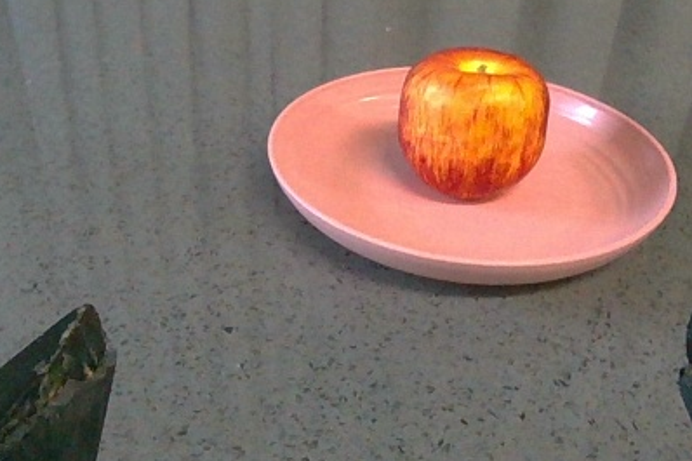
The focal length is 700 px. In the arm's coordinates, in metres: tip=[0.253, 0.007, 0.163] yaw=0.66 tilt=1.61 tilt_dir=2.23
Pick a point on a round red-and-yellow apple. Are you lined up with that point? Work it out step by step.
Round red-and-yellow apple: at (473, 105)
Where the gripper would land if lowered vertically: below the picture
Offset right in the picture ~ 0.057 m
Offset up in the picture ~ 0.191 m
Picture right, in the arm's axes = (cos(yaw), sin(yaw)) = (cos(0.66), sin(0.66)) = (0.790, 0.613)
Picture up, in the arm's axes = (-sin(yaw), cos(yaw)) = (-0.613, 0.790)
Move = offset right * picture right + offset up * picture up = 0.057 * (0.790, 0.613) + 0.191 * (-0.613, 0.790) = (-0.072, 0.186) m
Goal = tip + move = (0.253, 0.007) + (-0.072, 0.186) = (0.181, 0.193) m
Distance to move = sqrt((-0.072)**2 + 0.186**2) = 0.199 m
Lined up (within 0.02 m)? 0.199 >= 0.02, so no
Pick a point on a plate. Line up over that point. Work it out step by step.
Plate: at (597, 192)
Where the gripper would land if lowered vertically: below the picture
Offset right in the picture ~ 0.126 m
Offset up in the picture ~ 0.208 m
Picture right, in the arm's axes = (cos(yaw), sin(yaw)) = (cos(0.66), sin(0.66)) = (0.790, 0.613)
Picture up, in the arm's axes = (-sin(yaw), cos(yaw)) = (-0.613, 0.790)
Move = offset right * picture right + offset up * picture up = 0.126 * (0.790, 0.613) + 0.208 * (-0.613, 0.790) = (-0.028, 0.242) m
Goal = tip + move = (0.253, 0.007) + (-0.028, 0.242) = (0.225, 0.249) m
Distance to move = sqrt((-0.028)**2 + 0.242**2) = 0.244 m
Already lined up (within 0.02 m)? 0.244 >= 0.02, so no
